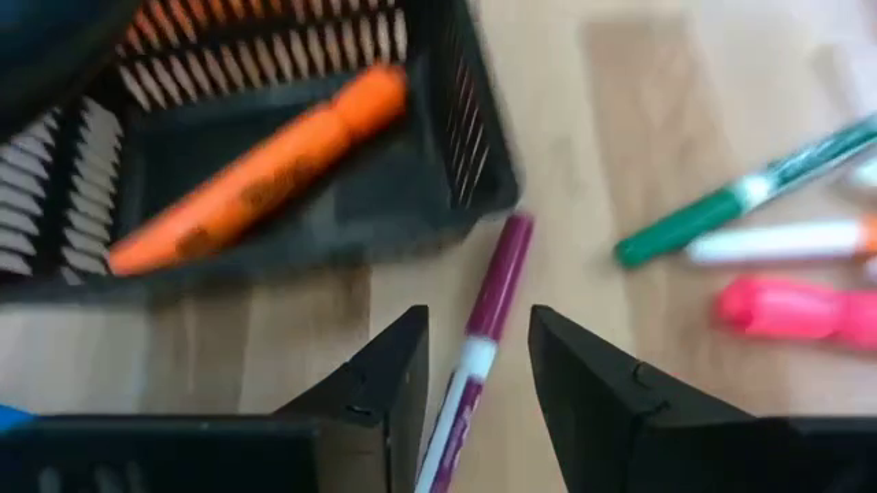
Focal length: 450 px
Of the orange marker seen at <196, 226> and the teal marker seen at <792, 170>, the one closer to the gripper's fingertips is the orange marker.
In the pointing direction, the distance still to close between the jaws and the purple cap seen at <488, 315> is 3cm.
